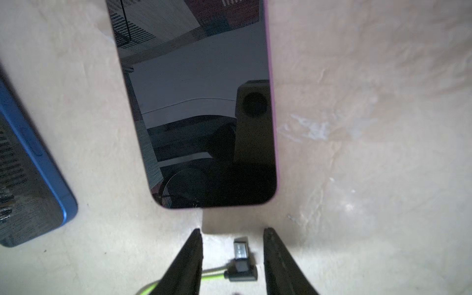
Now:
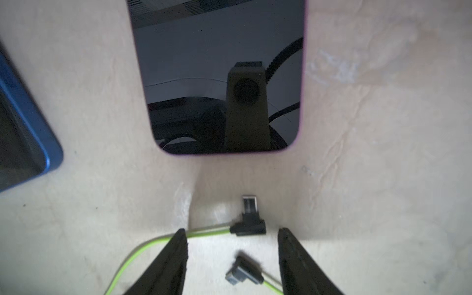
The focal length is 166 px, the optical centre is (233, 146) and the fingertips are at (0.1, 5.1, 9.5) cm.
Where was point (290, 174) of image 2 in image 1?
[276, 221]
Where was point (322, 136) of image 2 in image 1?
[303, 187]
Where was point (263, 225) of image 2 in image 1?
[253, 271]
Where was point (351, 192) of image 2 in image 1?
[337, 237]
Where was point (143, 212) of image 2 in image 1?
[146, 256]
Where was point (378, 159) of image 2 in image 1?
[359, 206]
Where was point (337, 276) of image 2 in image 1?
out of view
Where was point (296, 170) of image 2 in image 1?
[282, 218]
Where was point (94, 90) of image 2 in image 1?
[103, 154]
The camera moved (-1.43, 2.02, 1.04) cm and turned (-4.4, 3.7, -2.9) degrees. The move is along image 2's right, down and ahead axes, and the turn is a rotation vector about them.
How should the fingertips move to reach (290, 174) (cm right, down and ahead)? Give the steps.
In image 1: (276, 221)
Lens distortion: small, but non-square pixels can throw off triangulation
Estimated depth: about 9.1 cm
Right of the camera = (x - centre x) * depth / focal length = (290 - 233) * 9.1 / 166 = 3.1 cm
Down from the camera = (y - centre y) * depth / focal length = (174 - 146) * 9.1 / 166 = 1.5 cm
From the fingertips = (right, down, depth) - fingertips = (3.1, 1.5, 9.1) - (0.1, 5.1, 9.5) = (3.0, -3.6, -0.4) cm
Would closing now pinch that exact spot? no
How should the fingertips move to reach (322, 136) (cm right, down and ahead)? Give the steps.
In image 1: (303, 187)
Lens distortion: small, but non-square pixels can throw off triangulation
Estimated depth: about 8.4 cm
Right of the camera = (x - centre x) * depth / focal length = (322 - 233) * 8.4 / 166 = 4.5 cm
Down from the camera = (y - centre y) * depth / focal length = (136 - 146) * 8.4 / 166 = -0.5 cm
From the fingertips = (right, down, depth) - fingertips = (4.5, -0.5, 8.4) - (0.1, 5.1, 9.5) = (4.4, -5.6, -1.1) cm
Would closing now pinch that exact spot? no
